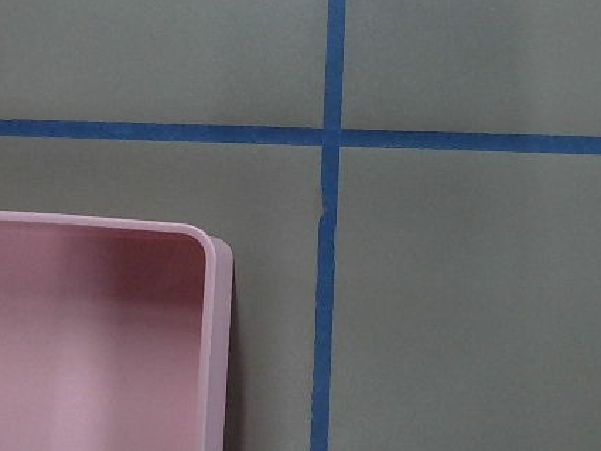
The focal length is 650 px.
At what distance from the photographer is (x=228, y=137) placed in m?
0.377

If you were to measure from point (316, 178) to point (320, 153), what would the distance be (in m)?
0.015

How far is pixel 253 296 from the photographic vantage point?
378 millimetres

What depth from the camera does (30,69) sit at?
1.259 ft

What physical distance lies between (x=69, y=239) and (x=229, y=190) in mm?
98

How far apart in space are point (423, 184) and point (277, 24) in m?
0.125

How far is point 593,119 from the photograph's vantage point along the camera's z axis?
0.365 metres

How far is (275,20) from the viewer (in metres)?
0.374

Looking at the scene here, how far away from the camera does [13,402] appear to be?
0.385 meters

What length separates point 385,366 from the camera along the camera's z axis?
0.375 meters

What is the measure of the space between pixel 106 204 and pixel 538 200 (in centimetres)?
24.7

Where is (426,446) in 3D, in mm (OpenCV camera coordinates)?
(70, 123, 374)

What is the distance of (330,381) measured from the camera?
37.7cm

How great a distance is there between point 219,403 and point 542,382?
178 millimetres

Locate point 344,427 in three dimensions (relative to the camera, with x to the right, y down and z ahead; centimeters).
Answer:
(2.5, 11.4, 37.7)

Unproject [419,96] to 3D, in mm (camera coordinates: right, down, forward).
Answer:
(68, -74, 370)

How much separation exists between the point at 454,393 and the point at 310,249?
0.374 ft

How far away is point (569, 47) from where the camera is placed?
1.196ft
